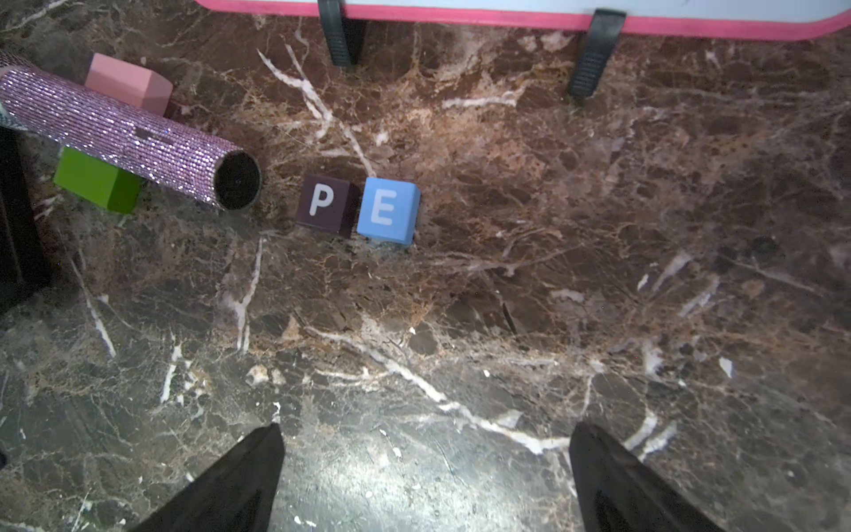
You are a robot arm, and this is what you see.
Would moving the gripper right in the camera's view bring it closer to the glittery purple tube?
No

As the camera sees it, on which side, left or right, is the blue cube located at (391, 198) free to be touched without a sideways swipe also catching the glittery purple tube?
Right

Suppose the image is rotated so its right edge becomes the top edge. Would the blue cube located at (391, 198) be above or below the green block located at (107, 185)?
Above

